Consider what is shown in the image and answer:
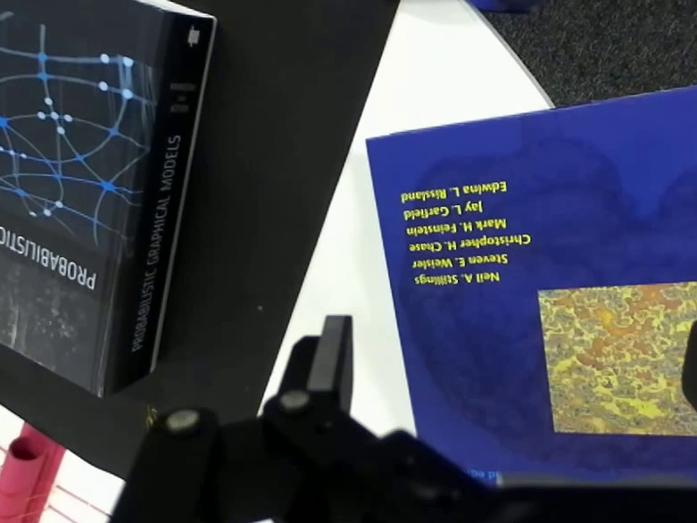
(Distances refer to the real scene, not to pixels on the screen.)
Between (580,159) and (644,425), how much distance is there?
12.8 centimetres

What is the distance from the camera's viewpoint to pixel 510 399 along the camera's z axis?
29.9 cm

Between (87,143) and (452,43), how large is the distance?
203mm

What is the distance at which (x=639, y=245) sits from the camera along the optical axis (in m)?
0.255

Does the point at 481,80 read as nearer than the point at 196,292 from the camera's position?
Yes

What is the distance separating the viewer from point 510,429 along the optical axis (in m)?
0.303

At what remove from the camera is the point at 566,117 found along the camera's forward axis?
0.835 ft

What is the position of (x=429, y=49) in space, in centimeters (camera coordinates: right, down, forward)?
(4.2, -10.8, 30.8)

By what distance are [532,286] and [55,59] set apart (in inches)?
10.84

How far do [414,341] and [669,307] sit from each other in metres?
0.122

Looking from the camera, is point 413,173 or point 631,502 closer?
point 631,502

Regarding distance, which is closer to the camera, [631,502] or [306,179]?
[631,502]

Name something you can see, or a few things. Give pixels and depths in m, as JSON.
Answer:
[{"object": "black mat", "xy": [274, 211], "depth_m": 0.368}, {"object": "patterned square", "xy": [629, 361], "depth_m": 0.270}, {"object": "dark book", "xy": [15, 148], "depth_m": 0.368}, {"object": "blue book", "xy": [595, 236], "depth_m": 0.262}]

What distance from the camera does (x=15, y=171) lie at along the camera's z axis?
0.373m

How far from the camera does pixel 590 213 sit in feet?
0.853

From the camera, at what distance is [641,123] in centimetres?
24.3

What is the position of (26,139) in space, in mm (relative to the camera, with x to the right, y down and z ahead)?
(-181, -69, 363)

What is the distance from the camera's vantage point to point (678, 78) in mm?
905
